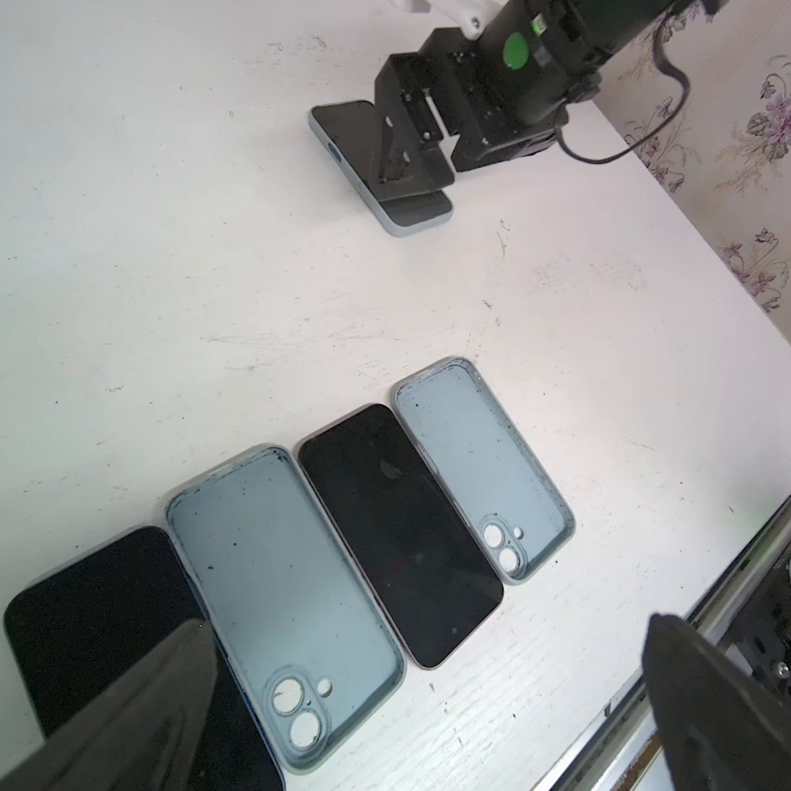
If the bare black phone seen at column 103, row 637 were dragged vertically to the bottom of the photo, would the bottom-left quarter contain it? Return JSON.
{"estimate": "yes"}
Measuring x from the photo's centre, increasing to the left, is the bare black phone seen at column 103, row 637's horizontal error negative or positive? Return JSON.
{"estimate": "positive"}
